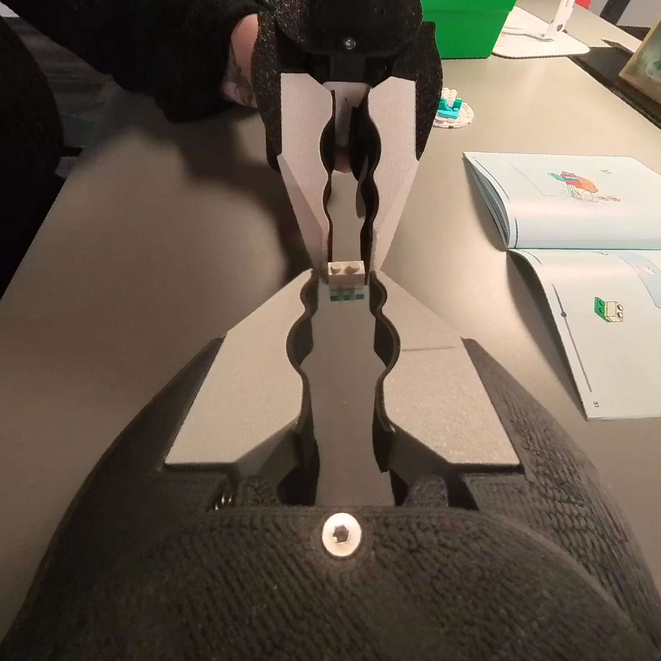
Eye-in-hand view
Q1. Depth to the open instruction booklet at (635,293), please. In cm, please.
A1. Estimated at 19.6 cm.

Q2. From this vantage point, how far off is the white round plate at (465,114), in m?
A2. Around 0.330 m.

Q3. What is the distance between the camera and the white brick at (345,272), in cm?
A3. About 14.4 cm from the camera.

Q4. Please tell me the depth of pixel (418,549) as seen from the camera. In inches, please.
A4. Looks like 2.0 in.

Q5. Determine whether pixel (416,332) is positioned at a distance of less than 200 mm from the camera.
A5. Yes.

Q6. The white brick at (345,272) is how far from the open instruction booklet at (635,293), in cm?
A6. About 19.0 cm.

